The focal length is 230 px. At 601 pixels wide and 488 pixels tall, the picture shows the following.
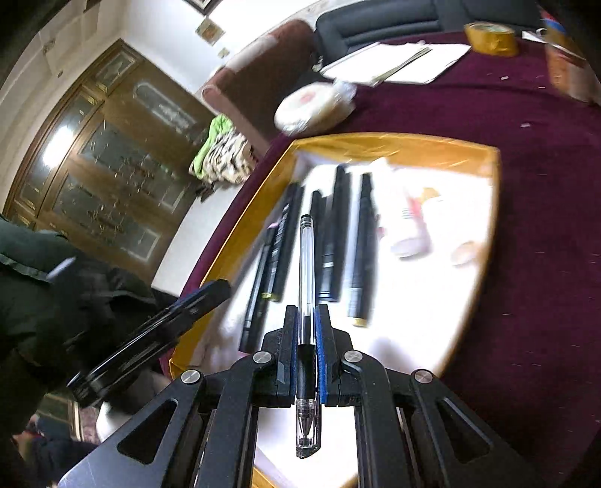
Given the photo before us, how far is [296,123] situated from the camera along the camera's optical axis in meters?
0.278

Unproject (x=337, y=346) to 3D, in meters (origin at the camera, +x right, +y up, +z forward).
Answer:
(0.014, -0.037, 0.087)

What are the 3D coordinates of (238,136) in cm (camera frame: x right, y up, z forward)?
(-49.5, 91.4, 157.9)

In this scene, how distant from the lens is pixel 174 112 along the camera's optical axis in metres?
2.219

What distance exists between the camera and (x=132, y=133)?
6.351 feet

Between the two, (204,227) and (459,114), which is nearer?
(459,114)

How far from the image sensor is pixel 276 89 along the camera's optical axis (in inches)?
43.55

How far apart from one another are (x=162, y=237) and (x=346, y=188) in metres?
3.024

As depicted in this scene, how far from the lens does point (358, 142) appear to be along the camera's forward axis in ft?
0.643

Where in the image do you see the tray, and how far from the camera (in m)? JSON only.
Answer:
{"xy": [394, 146], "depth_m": 0.173}

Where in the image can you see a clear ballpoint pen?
(306, 263)

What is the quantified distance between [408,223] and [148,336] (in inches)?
7.23

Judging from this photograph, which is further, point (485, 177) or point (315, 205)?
point (315, 205)

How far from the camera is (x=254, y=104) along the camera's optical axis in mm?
1072

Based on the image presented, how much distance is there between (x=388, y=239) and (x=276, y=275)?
110mm

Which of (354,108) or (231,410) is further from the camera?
(354,108)

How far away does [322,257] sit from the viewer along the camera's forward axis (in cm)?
19.4

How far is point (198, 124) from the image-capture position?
252.2cm

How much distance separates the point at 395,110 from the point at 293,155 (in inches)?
5.88
